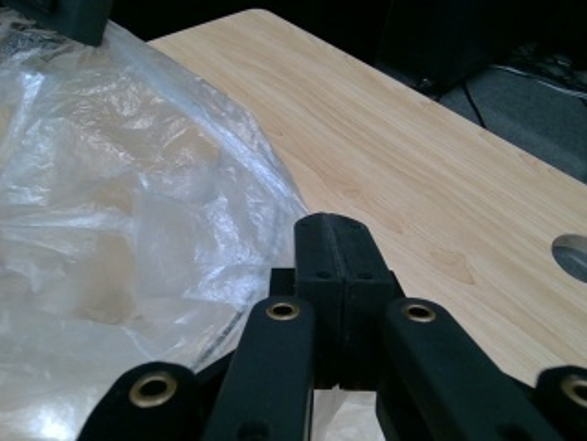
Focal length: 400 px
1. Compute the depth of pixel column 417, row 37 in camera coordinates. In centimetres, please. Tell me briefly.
About 140.7 cm from the camera.
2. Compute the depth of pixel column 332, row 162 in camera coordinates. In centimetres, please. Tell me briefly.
About 38.6 cm from the camera.
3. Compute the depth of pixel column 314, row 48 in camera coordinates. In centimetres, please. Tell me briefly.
About 53.2 cm from the camera.
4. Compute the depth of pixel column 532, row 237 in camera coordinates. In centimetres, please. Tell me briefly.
About 32.8 cm from the camera.
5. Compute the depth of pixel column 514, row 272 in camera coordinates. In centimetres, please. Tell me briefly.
About 30.6 cm from the camera.
